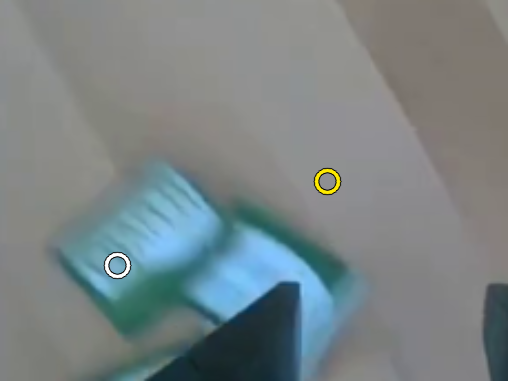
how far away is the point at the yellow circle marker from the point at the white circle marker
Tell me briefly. Approximately 7.4 centimeters.
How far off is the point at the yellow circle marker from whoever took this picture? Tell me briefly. Approximately 19.5 centimeters.
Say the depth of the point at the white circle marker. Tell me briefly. Maybe 19.4 centimeters.
